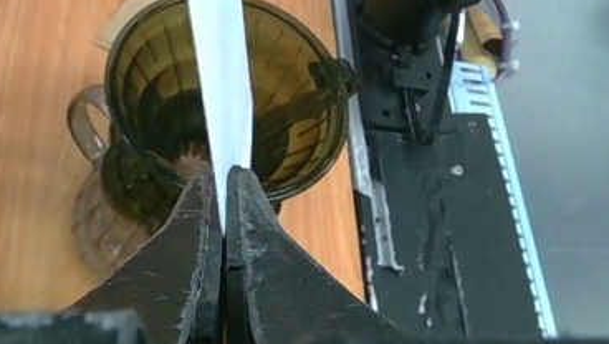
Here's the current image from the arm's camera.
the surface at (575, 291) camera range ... 52 cm
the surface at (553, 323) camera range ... 50 cm
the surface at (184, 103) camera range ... 35 cm
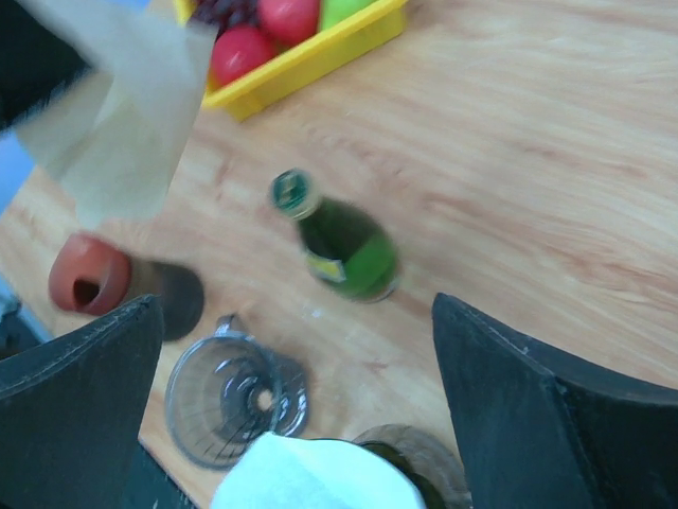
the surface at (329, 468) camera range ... 20 cm
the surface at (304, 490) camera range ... 20 cm
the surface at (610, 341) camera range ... 36 cm
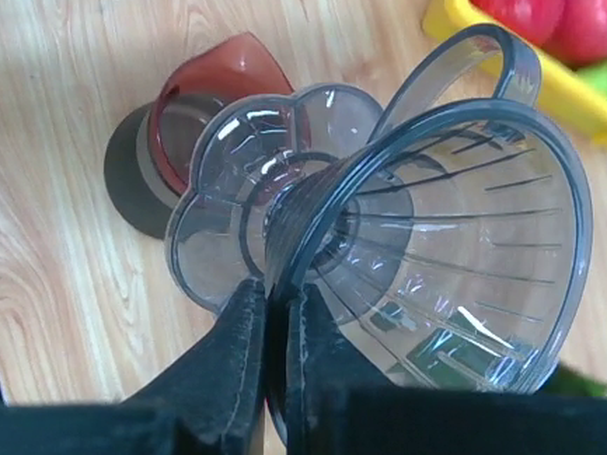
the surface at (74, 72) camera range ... 37 cm
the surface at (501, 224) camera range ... 18 cm
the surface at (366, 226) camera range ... 18 cm
